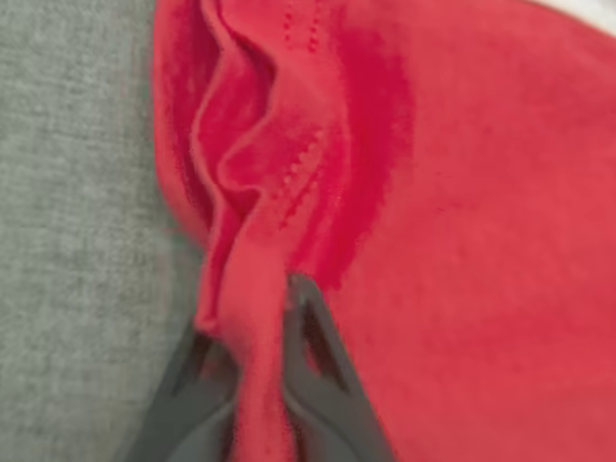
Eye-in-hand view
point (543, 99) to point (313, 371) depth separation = 4 cm
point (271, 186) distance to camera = 11 cm
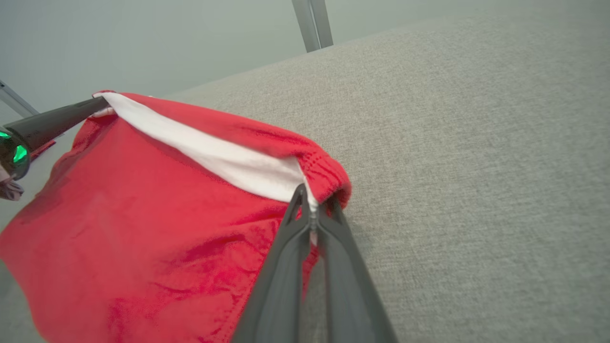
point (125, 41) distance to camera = 61 cm
